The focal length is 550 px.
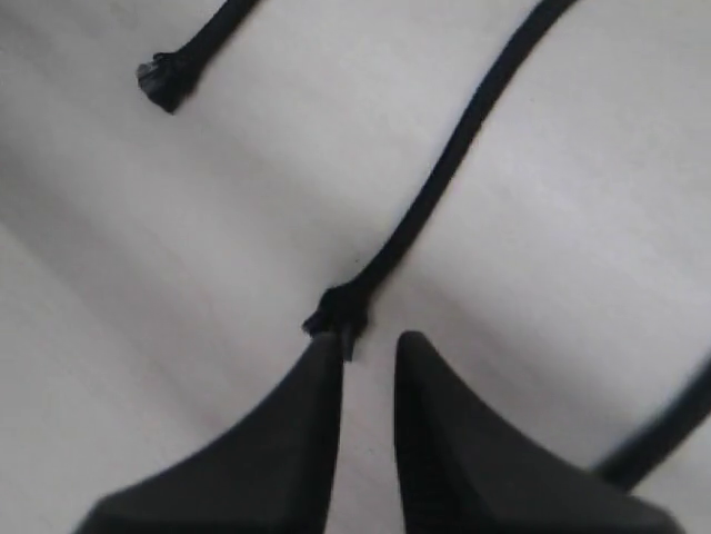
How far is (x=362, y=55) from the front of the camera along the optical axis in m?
0.18

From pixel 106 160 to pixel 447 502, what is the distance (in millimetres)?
173

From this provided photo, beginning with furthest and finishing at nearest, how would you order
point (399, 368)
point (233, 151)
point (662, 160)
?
point (233, 151), point (662, 160), point (399, 368)

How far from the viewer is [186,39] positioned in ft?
0.61

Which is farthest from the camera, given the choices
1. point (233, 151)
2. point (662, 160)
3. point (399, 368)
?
point (233, 151)

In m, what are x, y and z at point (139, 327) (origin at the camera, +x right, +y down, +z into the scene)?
(-0.075, 0.029, 0.192)

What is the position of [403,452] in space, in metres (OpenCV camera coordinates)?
(0.009, 0.039, 0.104)

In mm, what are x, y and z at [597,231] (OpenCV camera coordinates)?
(73, -4, 165)

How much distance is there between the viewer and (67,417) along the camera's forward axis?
0.20 metres

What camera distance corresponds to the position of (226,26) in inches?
7.10

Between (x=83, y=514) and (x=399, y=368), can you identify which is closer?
(x=399, y=368)

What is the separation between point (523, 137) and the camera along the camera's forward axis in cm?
16.8

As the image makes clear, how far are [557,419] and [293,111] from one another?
128 millimetres

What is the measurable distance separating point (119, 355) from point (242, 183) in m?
0.07

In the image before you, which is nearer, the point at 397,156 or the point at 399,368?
the point at 399,368

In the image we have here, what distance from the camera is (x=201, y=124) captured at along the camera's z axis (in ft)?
0.61

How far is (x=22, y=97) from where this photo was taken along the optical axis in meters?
0.20

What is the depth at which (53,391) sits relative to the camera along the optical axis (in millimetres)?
199

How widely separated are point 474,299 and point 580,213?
1.61 inches

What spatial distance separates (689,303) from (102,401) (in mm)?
194

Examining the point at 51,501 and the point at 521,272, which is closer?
the point at 521,272

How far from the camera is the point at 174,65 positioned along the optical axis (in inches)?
7.18

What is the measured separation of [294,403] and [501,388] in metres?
0.10
